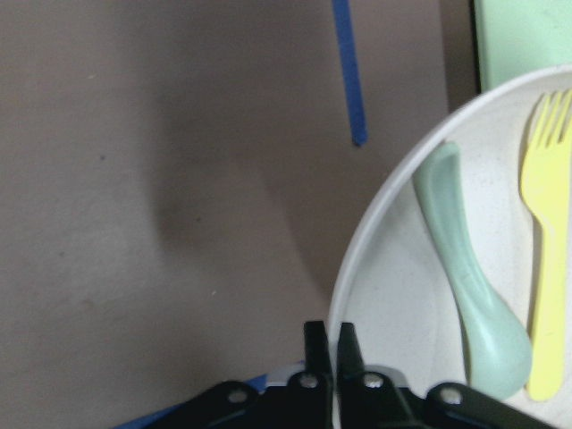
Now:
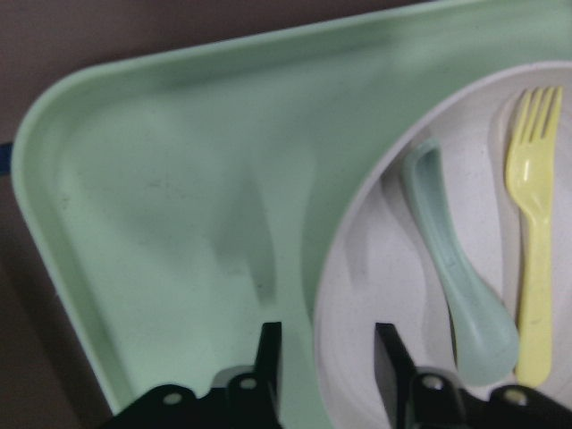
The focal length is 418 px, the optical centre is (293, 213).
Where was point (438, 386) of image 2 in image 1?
on the gripper
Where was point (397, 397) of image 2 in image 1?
on the gripper
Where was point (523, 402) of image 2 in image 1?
on the gripper
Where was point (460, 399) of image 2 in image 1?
on the gripper
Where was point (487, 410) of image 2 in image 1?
on the gripper
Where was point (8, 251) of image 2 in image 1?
out of view
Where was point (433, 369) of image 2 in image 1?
on the gripper
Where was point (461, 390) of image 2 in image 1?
on the gripper
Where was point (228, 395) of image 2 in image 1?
on the gripper
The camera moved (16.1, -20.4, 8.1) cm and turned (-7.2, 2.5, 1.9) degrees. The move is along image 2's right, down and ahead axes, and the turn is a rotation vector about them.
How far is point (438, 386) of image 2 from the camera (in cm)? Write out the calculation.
Same point in image 1: it moves with the camera, so can't triangulate
Depth ≈ 10.6 cm
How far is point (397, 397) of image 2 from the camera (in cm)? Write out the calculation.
Same point in image 1: it moves with the camera, so can't triangulate
Depth ≈ 11.4 cm
